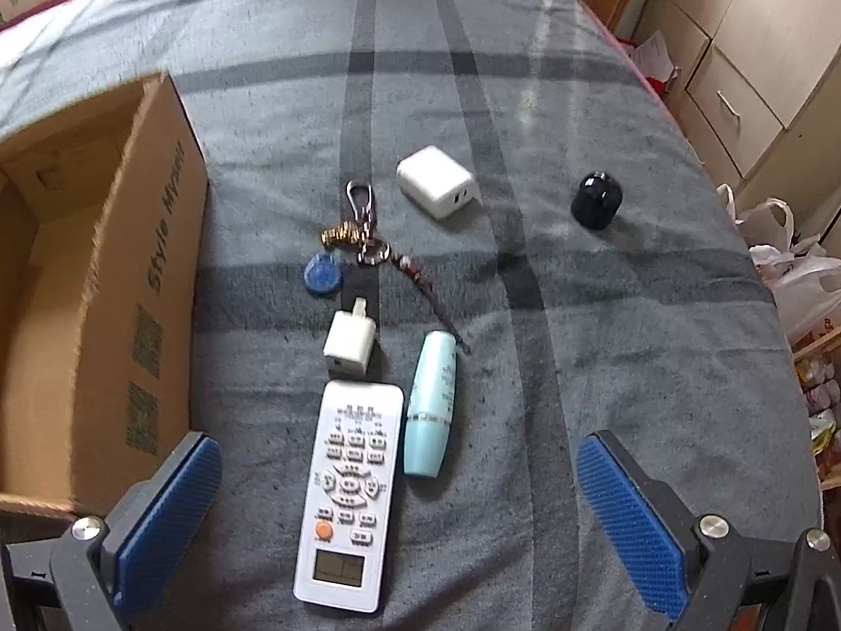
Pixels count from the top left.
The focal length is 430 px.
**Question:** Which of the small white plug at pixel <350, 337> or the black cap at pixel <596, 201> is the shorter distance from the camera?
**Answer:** The small white plug

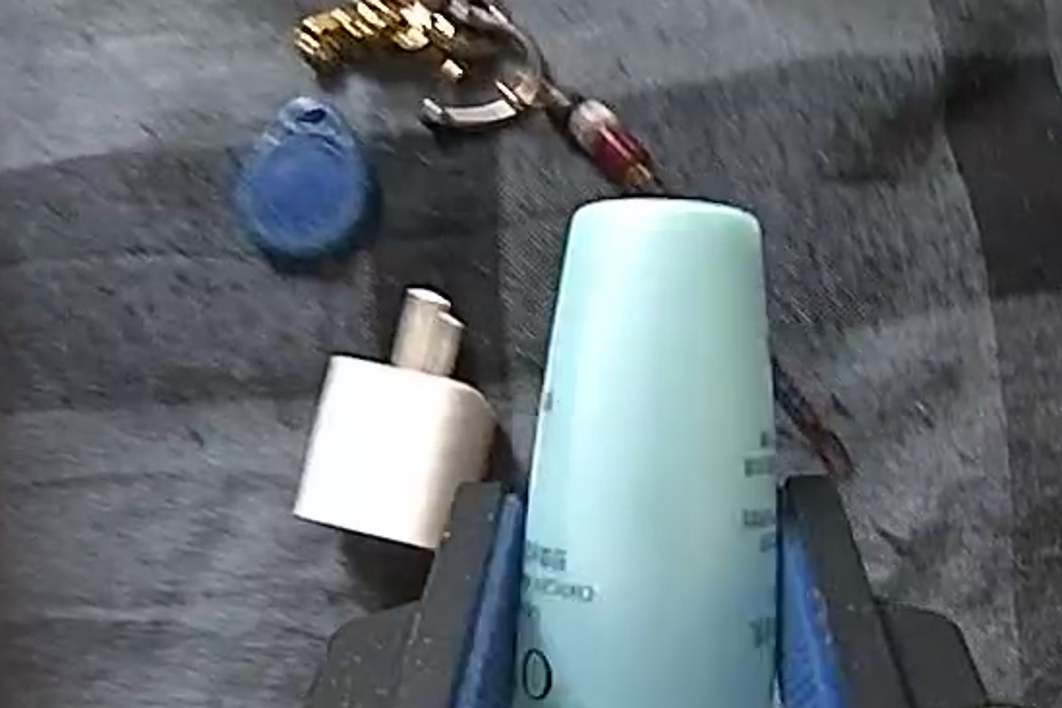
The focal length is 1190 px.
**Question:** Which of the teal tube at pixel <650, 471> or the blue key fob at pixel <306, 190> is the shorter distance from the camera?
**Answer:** The teal tube

